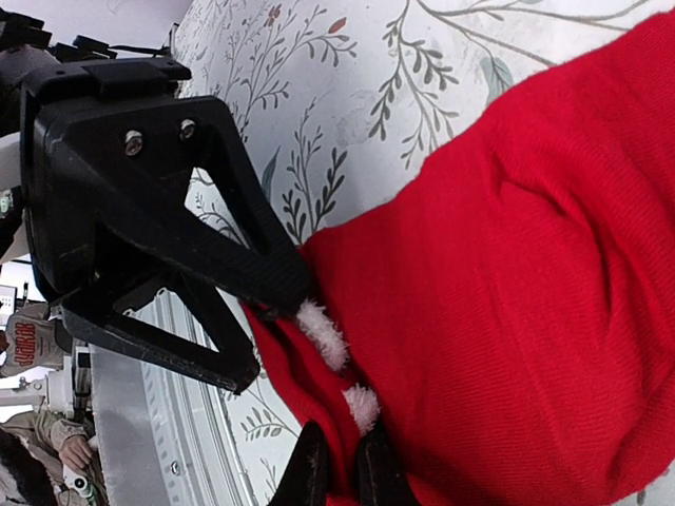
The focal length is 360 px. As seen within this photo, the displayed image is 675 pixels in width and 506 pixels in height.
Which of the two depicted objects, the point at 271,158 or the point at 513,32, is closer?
the point at 513,32

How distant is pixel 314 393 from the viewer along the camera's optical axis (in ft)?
0.282

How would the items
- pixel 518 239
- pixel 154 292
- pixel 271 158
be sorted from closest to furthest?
pixel 518 239 → pixel 154 292 → pixel 271 158

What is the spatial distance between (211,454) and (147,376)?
0.123m

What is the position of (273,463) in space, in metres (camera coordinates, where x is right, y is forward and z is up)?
(-0.027, 0.127, -0.086)

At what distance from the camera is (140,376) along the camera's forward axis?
265mm

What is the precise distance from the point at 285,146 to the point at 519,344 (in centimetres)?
12.5

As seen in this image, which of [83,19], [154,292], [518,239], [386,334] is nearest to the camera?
[518,239]

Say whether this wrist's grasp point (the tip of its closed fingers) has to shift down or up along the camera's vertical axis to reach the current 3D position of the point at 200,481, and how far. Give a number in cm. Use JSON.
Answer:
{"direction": "down", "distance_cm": 8.2}

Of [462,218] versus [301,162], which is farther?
[301,162]

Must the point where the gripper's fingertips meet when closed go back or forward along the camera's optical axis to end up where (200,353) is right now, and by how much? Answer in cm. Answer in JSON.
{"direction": "forward", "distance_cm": 2.2}

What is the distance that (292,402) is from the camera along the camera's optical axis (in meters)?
0.089

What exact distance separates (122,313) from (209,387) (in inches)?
3.03

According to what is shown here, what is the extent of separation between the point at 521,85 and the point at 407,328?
64mm

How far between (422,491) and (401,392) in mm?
27

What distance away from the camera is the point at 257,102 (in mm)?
179

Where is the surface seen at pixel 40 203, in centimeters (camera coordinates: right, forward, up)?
(-9.1, 8.3, 1.4)

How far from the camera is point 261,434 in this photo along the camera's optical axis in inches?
5.31

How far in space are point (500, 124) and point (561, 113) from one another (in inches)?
0.60

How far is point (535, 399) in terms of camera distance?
5.7 cm

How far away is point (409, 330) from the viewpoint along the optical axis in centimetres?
8.3

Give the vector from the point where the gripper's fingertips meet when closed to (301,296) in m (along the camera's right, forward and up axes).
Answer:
(-0.012, 0.002, 0.040)

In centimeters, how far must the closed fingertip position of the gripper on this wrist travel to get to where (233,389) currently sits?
4.4

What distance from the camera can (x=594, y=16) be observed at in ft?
0.211

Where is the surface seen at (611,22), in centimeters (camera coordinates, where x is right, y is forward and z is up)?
(7.0, 6.1, 5.9)

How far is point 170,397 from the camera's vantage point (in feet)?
0.676

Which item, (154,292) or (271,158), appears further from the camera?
(271,158)
